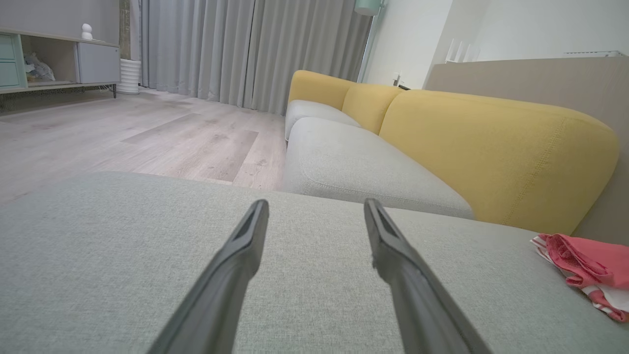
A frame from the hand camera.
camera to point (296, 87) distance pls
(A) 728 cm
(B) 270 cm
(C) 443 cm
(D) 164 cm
B

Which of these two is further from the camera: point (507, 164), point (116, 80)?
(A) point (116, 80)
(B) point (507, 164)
A

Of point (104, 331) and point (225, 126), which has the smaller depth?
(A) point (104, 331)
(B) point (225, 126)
A

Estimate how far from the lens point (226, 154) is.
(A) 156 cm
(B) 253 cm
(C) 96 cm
A

